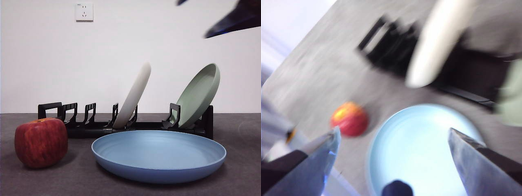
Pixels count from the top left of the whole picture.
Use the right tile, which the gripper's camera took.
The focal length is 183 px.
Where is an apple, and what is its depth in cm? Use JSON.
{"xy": [349, 119], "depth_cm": 37.4}
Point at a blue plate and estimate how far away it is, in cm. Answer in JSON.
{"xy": [419, 146], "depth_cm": 34.2}
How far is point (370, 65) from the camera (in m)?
0.51
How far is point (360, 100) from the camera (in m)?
0.46
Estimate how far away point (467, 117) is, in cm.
33.5
